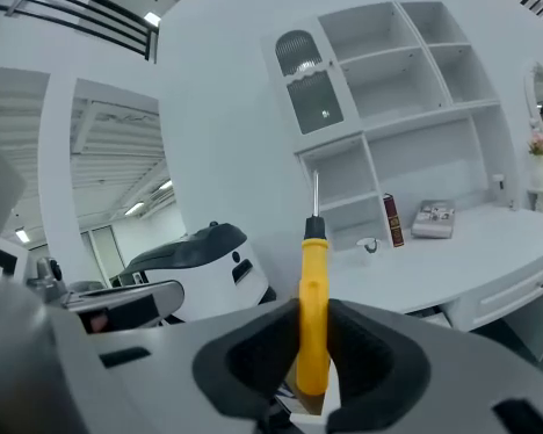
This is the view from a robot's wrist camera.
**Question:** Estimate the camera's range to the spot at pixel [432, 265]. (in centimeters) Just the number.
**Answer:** 39.7

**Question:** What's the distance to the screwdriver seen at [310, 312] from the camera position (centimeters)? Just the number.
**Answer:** 10.1

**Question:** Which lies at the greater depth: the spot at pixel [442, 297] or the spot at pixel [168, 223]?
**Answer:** spot at pixel [168, 223]

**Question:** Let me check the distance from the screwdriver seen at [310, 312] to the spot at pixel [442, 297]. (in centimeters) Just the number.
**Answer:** 43.3

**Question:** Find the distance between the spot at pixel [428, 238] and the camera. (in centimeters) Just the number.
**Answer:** 54.5

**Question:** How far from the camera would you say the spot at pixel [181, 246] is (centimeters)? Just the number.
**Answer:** 68.4

